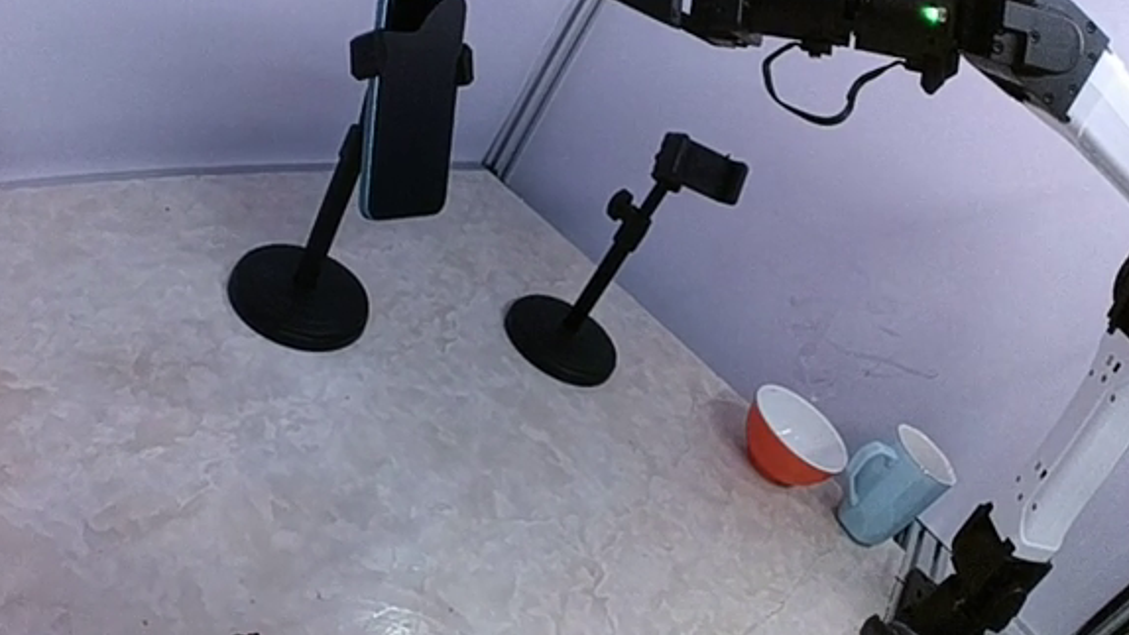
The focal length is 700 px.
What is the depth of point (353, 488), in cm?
40.5
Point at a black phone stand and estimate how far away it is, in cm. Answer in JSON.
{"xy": [561, 341], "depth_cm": 63.6}
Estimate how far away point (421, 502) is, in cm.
42.5
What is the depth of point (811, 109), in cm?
73.4
